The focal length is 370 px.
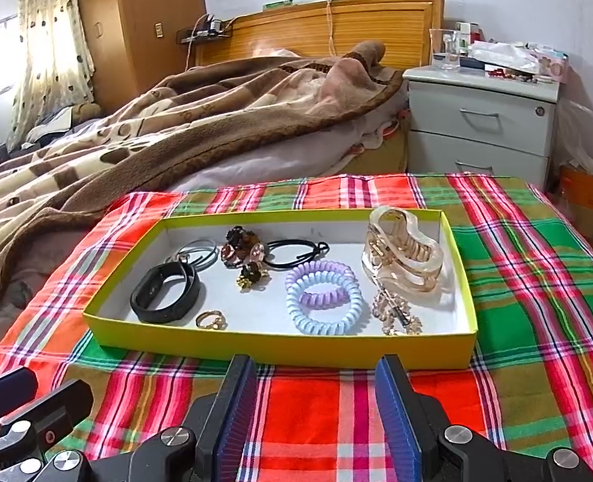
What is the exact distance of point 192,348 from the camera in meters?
0.233

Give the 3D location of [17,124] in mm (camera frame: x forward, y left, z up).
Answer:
(1770, 1757, 774)

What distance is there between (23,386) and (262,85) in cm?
117.5

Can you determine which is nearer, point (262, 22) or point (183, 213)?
point (183, 213)

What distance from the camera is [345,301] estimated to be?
270 millimetres

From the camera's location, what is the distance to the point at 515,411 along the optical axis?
17.0 centimetres

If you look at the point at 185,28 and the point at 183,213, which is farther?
the point at 185,28

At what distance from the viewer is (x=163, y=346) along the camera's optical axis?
239 millimetres

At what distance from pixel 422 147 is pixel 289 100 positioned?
0.429m

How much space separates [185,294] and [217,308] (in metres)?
0.028

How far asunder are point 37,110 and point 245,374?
2672 mm

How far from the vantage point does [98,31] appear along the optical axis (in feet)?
5.977

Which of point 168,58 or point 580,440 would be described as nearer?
point 580,440

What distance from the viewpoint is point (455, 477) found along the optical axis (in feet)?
0.204

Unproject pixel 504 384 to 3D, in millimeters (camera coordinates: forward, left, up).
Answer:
(186, -126, -85)

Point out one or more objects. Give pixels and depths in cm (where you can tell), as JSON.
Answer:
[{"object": "yellow tray", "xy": [280, 350], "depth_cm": 21.6}, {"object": "black wristband", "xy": [164, 291], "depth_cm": 30.9}, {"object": "gold ring", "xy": [212, 320]}, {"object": "plaid cloth", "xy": [352, 470], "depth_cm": 16.1}]

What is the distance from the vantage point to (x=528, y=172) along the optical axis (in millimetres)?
769

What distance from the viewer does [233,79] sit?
133.4 cm
